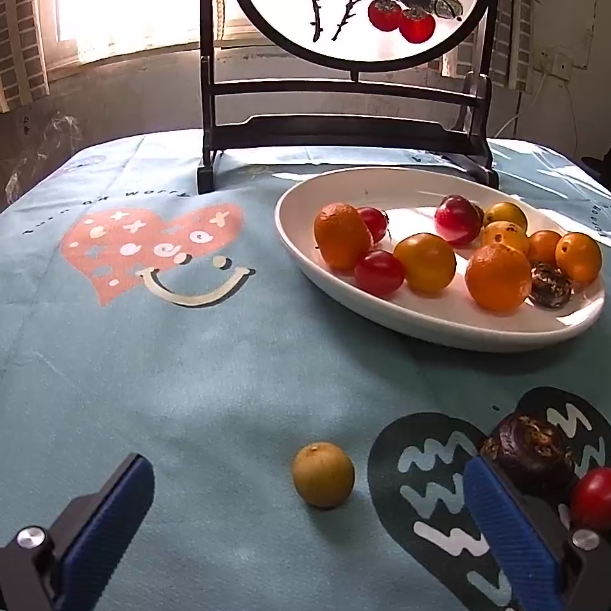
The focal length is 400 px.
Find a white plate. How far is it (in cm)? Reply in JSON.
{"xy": [358, 184], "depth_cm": 35.3}
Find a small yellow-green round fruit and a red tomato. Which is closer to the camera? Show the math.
Small yellow-green round fruit: pixel (323, 471), depth ≈ 14.5 cm
Red tomato: pixel (380, 272), depth ≈ 23.1 cm
Depths: 14.5 < 23.1
Closer to the camera: small yellow-green round fruit
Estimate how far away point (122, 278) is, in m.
0.253
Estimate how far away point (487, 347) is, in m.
0.194
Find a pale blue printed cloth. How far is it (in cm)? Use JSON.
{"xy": [123, 312], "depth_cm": 22.9}
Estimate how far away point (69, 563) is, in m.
0.061
